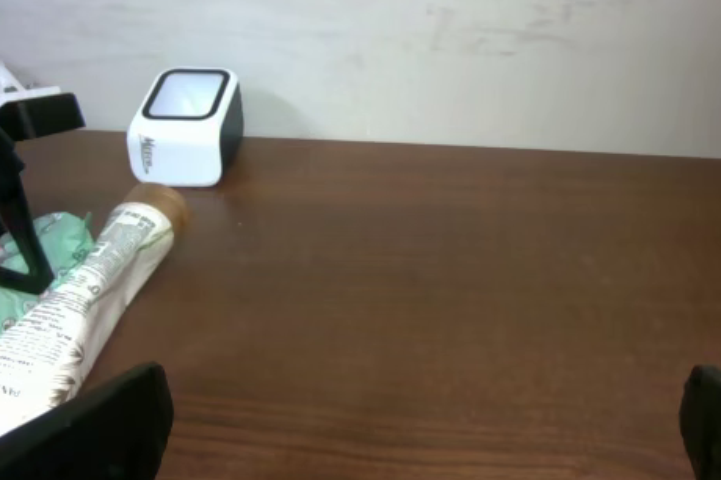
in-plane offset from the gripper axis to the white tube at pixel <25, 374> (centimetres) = left: 21 / down: 12
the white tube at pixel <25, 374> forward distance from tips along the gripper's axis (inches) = 5
